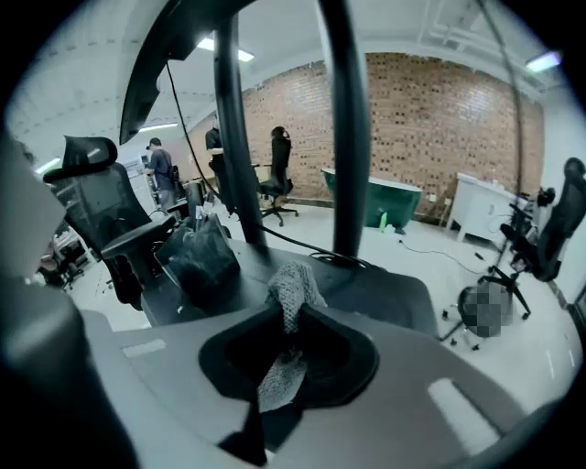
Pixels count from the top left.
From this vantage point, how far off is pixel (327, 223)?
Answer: 187.6 centimeters or so.
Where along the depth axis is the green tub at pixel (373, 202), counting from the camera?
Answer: 145.4 centimeters.
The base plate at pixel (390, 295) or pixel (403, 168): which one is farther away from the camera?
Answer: Pixel (403, 168), it's more distant.
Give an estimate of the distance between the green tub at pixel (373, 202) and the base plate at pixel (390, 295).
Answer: Around 158.1 centimeters, point to point.
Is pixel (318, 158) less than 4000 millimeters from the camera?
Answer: Yes
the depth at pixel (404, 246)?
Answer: Approximately 121.5 centimeters.
